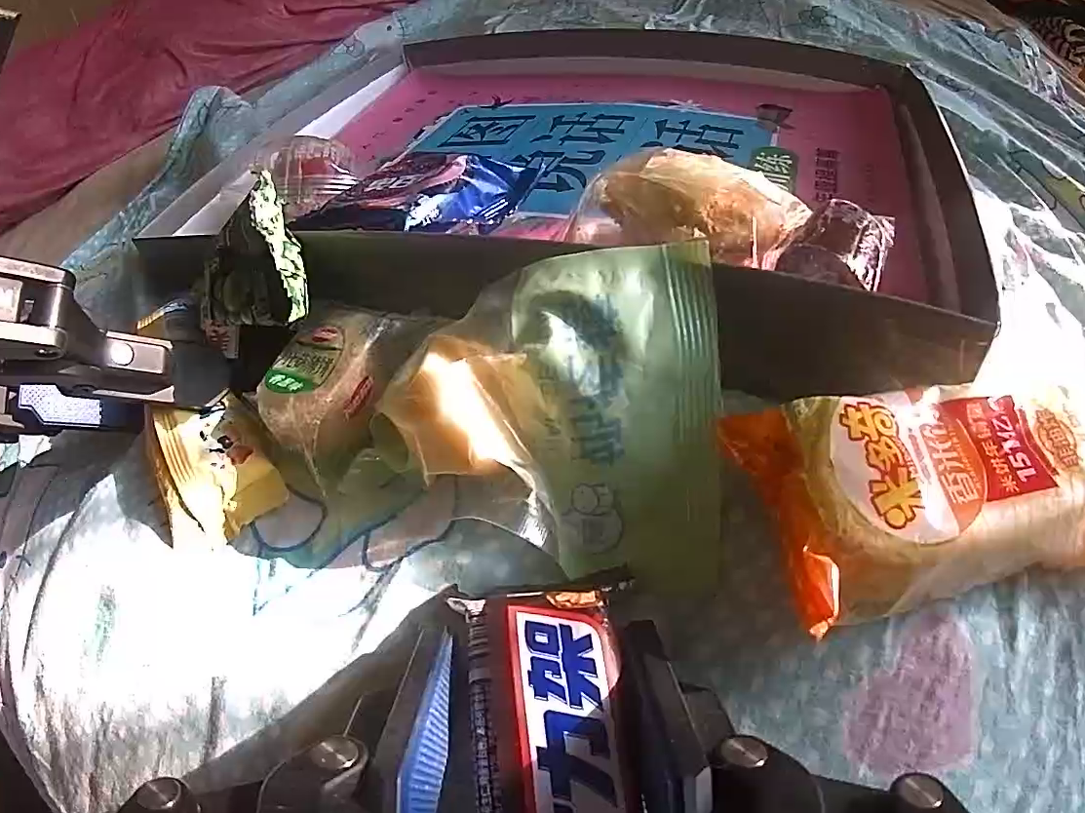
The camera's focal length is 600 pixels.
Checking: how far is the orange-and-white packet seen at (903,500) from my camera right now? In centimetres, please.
9.7 centimetres.
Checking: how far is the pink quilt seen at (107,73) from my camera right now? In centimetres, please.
41.9 centimetres.
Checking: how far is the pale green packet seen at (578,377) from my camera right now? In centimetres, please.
12.4 centimetres.
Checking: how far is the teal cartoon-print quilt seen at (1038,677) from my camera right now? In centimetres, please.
9.1 centimetres.
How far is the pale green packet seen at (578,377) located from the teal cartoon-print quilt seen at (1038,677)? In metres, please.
0.123 metres.
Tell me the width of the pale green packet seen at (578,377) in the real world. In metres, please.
0.071 metres.
